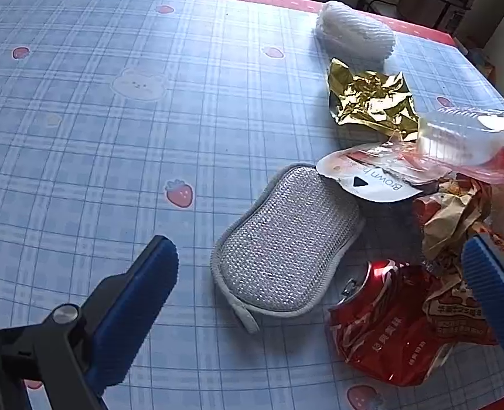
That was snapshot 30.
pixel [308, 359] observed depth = 26.5 cm.
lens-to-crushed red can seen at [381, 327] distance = 25.7 cm.
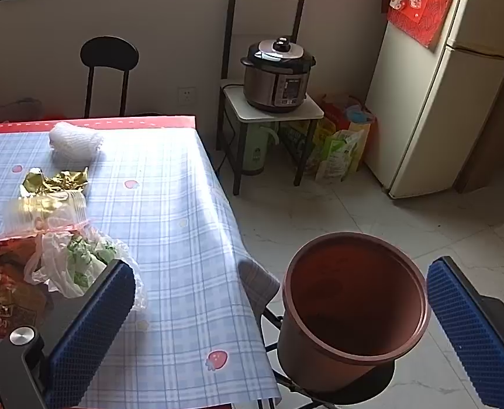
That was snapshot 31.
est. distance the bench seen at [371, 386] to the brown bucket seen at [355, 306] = 19.1 cm.
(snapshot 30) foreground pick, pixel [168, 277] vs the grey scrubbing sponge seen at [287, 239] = Pixel [168, 277].
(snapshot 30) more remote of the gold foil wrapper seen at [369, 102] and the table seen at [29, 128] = The gold foil wrapper.
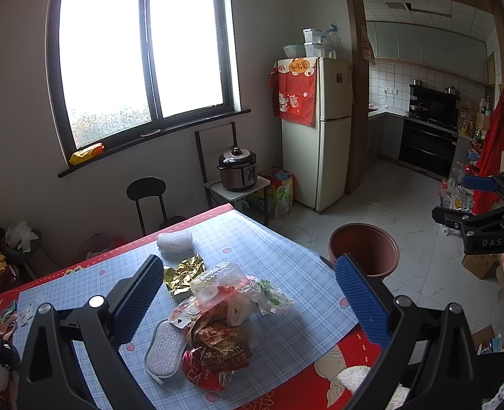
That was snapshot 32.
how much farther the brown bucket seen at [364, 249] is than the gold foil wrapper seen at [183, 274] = 18.8 cm.
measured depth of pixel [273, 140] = 203.4 cm.
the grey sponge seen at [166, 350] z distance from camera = 36.1 cm.
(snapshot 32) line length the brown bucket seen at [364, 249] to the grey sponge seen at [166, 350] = 74.8 cm.
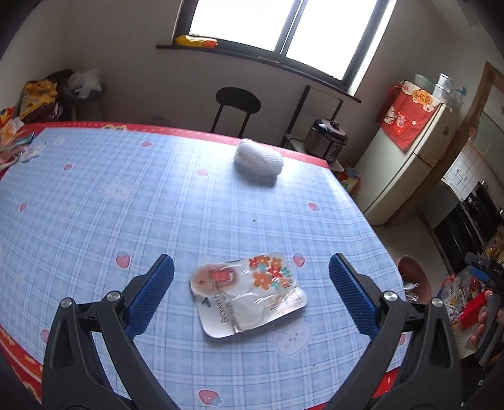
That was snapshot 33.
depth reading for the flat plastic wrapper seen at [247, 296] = 26.3 cm.
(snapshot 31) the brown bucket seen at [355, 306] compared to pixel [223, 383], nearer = Pixel [223, 383].
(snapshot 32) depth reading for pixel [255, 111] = 177.5 cm.
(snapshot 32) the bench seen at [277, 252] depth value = 60.2 cm.
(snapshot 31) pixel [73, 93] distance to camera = 147.0 cm.
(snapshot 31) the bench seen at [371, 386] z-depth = 68.1 cm.
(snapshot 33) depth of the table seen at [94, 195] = 28.6 cm.
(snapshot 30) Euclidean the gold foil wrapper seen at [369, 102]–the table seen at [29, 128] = 39.7 cm.
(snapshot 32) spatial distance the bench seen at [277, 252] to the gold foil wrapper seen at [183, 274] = 27.3 cm.
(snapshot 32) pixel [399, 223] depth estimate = 168.2 cm.
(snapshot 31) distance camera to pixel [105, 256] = 44.2 cm.
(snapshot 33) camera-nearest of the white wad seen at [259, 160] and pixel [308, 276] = Pixel [308, 276].
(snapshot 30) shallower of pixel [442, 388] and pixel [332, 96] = Pixel [442, 388].
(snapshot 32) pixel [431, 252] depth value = 132.0 cm.
